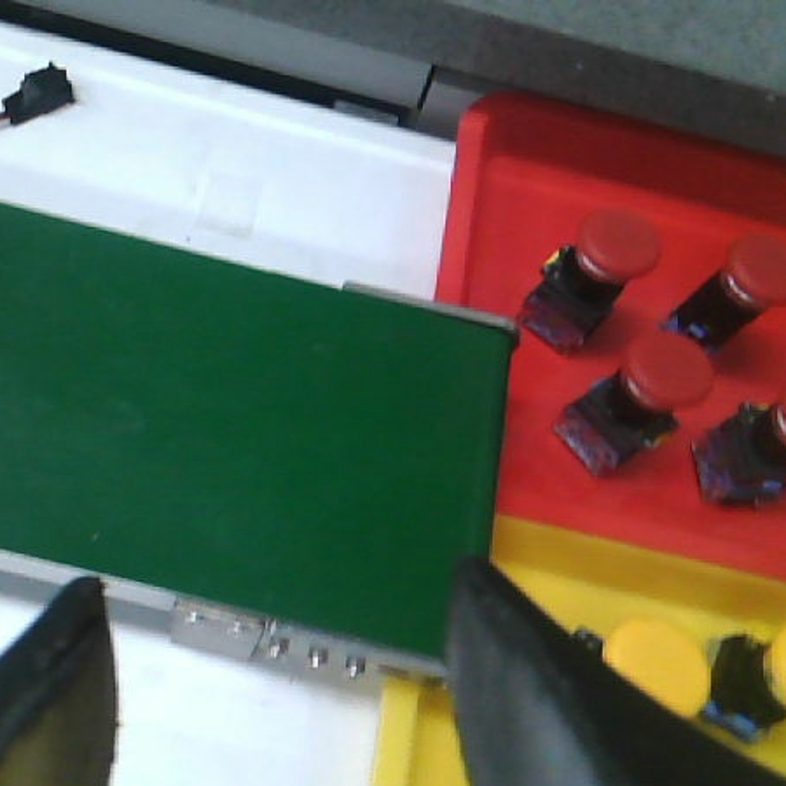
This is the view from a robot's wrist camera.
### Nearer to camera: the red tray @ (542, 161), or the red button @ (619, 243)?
The red button.

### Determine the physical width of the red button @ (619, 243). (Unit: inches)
1.4 inches.

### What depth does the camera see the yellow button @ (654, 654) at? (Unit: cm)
30.4 centimetres.

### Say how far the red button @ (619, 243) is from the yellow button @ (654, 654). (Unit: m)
0.180 metres.

